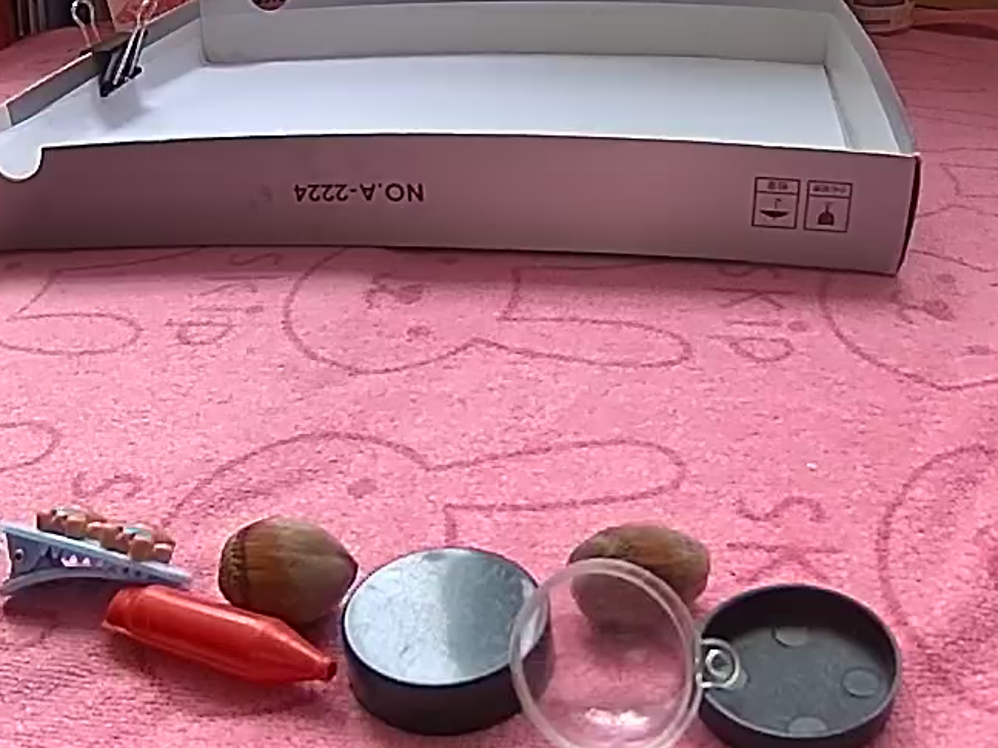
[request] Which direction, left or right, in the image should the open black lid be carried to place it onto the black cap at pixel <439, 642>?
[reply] Left
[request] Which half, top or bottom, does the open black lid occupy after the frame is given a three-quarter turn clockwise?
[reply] Top
